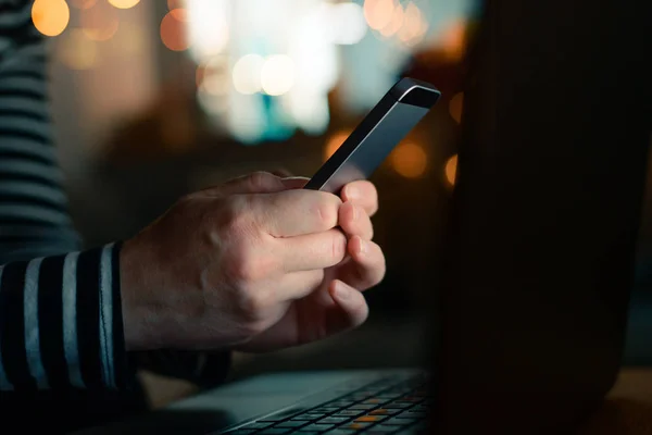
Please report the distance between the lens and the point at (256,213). 50.5 cm.
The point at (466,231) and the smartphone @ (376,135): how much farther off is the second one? 16.4 cm.
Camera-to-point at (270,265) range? 51.1 cm.
